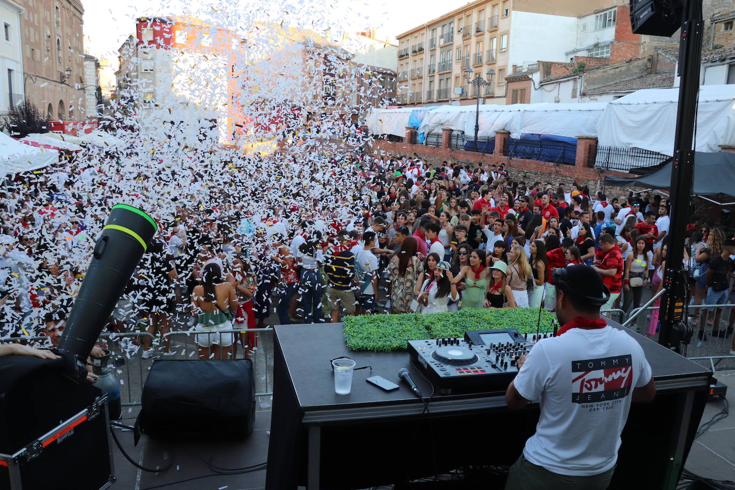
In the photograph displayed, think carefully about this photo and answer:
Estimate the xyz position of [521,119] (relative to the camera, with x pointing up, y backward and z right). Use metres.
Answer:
(4.58, -20.31, 5.59)

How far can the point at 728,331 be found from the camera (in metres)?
7.26

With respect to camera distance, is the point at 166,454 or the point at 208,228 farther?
the point at 208,228

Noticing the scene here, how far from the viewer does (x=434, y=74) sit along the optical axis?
5022cm

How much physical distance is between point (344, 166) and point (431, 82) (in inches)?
1681

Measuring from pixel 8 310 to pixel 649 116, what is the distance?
1322cm

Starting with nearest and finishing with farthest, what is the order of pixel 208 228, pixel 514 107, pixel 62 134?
pixel 208 228 < pixel 62 134 < pixel 514 107

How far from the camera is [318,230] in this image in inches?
288

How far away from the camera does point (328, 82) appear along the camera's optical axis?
9.62 meters

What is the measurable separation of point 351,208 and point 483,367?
24.8 feet

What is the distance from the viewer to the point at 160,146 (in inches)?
327

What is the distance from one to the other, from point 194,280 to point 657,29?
5.56 metres

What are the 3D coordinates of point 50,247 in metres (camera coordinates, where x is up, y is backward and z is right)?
(-0.03, -6.92, -3.93)

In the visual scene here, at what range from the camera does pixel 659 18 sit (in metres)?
4.25

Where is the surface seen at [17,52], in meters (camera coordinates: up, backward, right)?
(11.68, -33.94, -21.24)

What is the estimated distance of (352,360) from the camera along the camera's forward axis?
285 centimetres

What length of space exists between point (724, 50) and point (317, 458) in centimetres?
2217

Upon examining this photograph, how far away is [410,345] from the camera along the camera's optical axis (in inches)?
123

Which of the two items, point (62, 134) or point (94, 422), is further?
point (62, 134)

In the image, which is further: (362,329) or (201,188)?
(201,188)

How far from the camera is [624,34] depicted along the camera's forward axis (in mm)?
31625

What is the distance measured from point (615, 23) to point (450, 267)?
32442 mm

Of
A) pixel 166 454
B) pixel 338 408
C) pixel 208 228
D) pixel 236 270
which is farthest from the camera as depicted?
pixel 208 228
